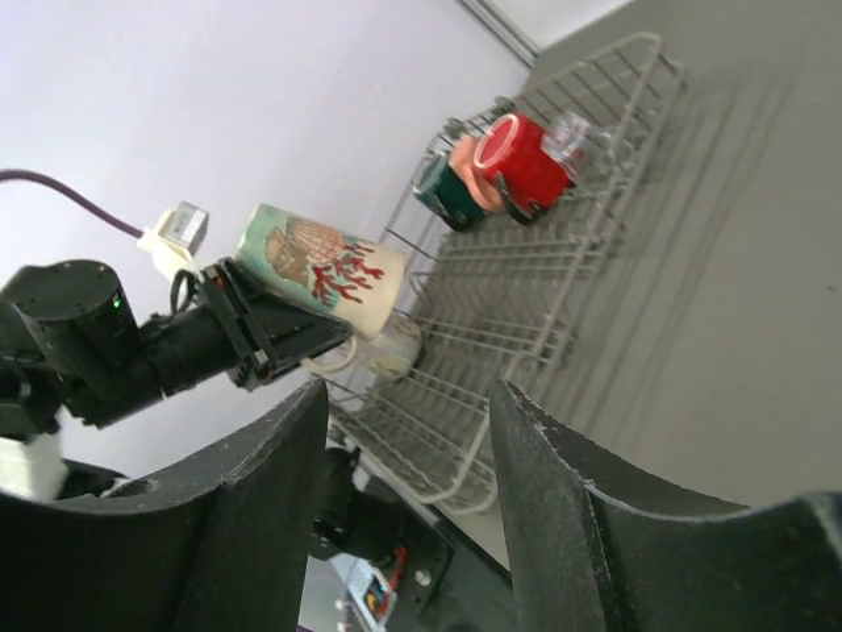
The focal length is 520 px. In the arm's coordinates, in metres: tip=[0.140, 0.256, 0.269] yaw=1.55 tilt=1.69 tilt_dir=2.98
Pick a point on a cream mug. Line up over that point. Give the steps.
Cream mug: at (337, 275)
Going straight down, the gripper lands at: (813, 614)
Offset right in the picture: about -0.148 m
Offset up in the picture: about 0.259 m
Picture right, in the arm's axes = (cos(yaw), sin(yaw)) = (cos(1.55), sin(1.55)) = (0.021, 1.000)
Picture up, in the arm's axes = (-sin(yaw), cos(yaw)) = (-1.000, 0.021)
Move = offset right * picture right + offset up * picture up = -0.148 * (0.021, 1.000) + 0.259 * (-1.000, 0.021) = (-0.262, -0.143) m
Goal = tip + move = (0.140, 0.256) + (-0.262, -0.143) = (-0.122, 0.113) m
Length of the move = sqrt((-0.262)^2 + (-0.143)^2) = 0.298 m
Lined up before the move (within 0.02 m)? 0.298 >= 0.02, so no
